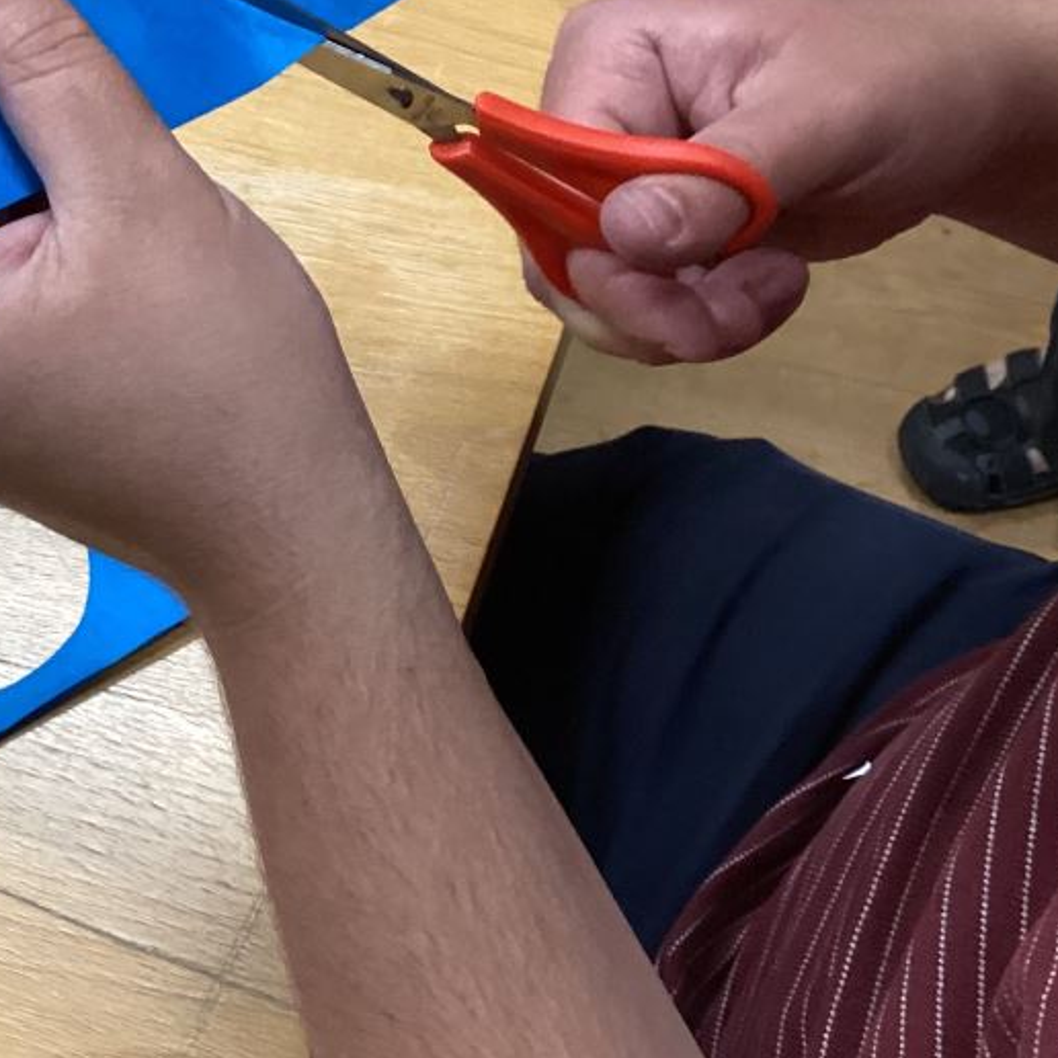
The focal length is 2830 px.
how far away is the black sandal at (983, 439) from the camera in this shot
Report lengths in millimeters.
roughly 1408 mm
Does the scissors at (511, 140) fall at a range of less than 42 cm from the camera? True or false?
false
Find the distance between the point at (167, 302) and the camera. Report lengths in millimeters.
roughly 644 mm
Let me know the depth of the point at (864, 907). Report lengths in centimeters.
roughly 73.6 cm
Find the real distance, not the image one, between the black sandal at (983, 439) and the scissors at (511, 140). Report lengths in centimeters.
roughly 75.5 cm
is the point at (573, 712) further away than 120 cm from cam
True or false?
false
